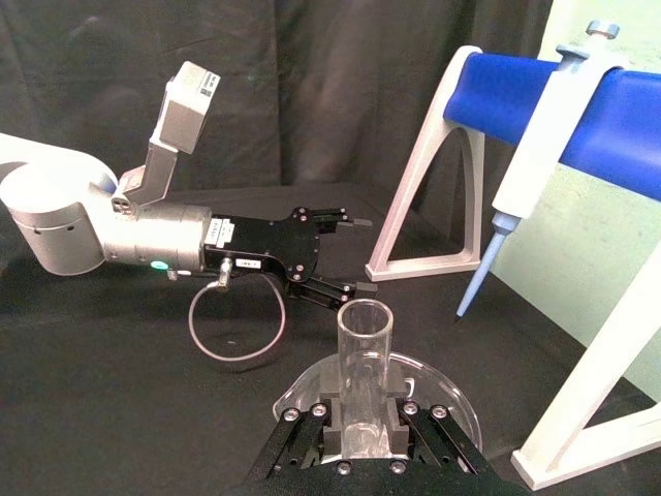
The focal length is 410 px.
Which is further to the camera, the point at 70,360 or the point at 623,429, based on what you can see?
the point at 70,360

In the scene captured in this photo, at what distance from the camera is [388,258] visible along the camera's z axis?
1.883 feet

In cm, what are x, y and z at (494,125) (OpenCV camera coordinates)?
(15.1, -11.3, 37.1)

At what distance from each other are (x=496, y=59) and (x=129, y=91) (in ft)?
1.793

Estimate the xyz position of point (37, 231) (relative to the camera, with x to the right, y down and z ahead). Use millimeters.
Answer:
(-223, -13, 308)

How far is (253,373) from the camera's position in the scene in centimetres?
36.8

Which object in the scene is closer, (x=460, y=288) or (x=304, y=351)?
(x=304, y=351)

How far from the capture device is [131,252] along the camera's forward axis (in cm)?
32.8

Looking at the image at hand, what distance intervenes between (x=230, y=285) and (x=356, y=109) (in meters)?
0.442

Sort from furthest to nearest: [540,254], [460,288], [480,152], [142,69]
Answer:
[540,254] → [142,69] → [460,288] → [480,152]

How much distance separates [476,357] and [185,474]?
0.290 meters

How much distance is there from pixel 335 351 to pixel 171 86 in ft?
0.895

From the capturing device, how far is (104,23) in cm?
59.1

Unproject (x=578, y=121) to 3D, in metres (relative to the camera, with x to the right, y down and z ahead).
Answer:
(0.179, -0.092, 0.290)

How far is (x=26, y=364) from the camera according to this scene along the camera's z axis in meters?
0.360

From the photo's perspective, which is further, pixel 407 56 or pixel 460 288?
pixel 407 56

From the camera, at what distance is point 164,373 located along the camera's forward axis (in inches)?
14.23

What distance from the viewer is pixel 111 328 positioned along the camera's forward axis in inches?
16.03

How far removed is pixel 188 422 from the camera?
0.321m

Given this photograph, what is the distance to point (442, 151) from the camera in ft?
2.770

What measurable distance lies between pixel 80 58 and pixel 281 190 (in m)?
0.372

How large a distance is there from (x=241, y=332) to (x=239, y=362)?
0.135 ft

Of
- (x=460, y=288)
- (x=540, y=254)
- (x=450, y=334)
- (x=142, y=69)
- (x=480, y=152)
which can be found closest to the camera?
(x=450, y=334)
